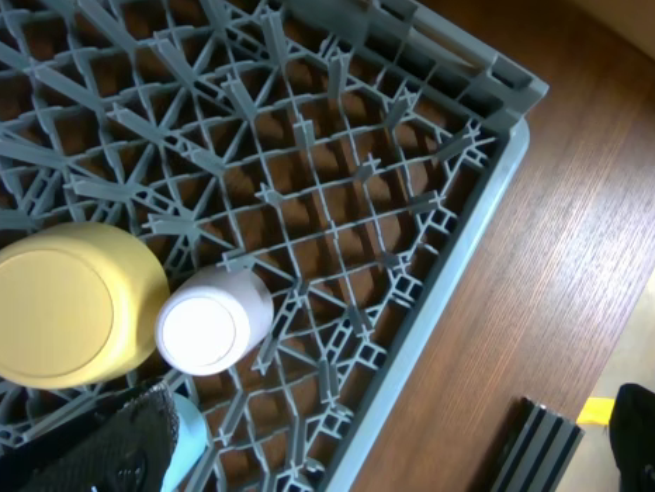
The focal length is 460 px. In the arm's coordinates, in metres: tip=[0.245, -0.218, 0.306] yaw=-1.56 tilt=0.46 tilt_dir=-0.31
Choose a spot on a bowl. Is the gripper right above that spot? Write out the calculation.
Bowl: pixel (65, 302)
Going straight down, the gripper lands at: (336, 281)
Gap right in the picture: about -0.174 m
Gap up in the picture: about -0.006 m
Picture right, in the arm's axes = (cos(yaw), sin(yaw)) = (cos(-1.56), sin(-1.56)) = (0.011, -1.000)
Picture up, in the arm's axes = (-sin(yaw), cos(yaw)) = (1.000, 0.011)
Move = gap right * picture right + gap up * picture up = -0.174 * (0.011, -1.000) + (-0.006) * (1.000, 0.011) = (-0.008, 0.174) m
Goal = tip + move = (0.245, -0.218) + (-0.008, 0.174) = (0.237, -0.044) m
Distance to move = sqrt((-0.008)^2 + 0.174^2) = 0.174 m
Lined up (within 0.02 m)? 0.174 >= 0.02, so no
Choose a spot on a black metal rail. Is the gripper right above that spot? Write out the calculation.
Black metal rail: pixel (550, 443)
Going straight down, the gripper lands at: (336, 281)
Gap right in the picture: about 0.196 m
Gap up in the picture: about -0.150 m
Picture right, in the arm's axes = (cos(yaw), sin(yaw)) = (cos(-1.56), sin(-1.56)) = (0.011, -1.000)
Picture up, in the arm's axes = (-sin(yaw), cos(yaw)) = (1.000, 0.011)
Move = gap right * picture right + gap up * picture up = 0.196 * (0.011, -1.000) + (-0.150) * (1.000, 0.011) = (-0.148, -0.198) m
Goal = tip + move = (0.245, -0.218) + (-0.148, -0.198) = (0.097, -0.416) m
Distance to move = sqrt((-0.148)^2 + (-0.198)^2) = 0.247 m
Lined up (within 0.02 m)? 0.247 >= 0.02, so no
